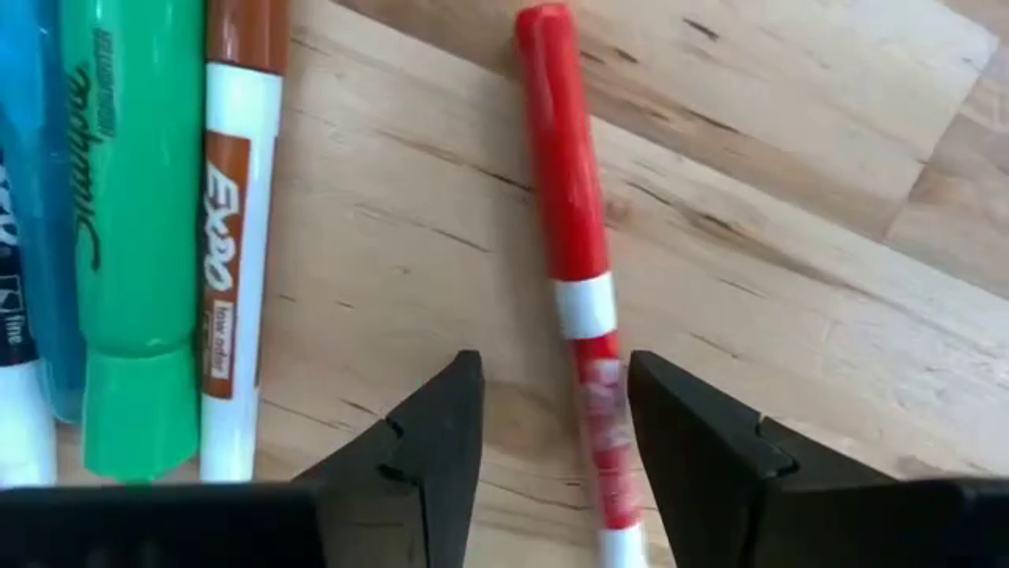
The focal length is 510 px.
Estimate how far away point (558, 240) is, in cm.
9.1
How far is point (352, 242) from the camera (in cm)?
9.2
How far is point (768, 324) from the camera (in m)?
0.109
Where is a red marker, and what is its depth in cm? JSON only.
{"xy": [562, 174], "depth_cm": 8.7}
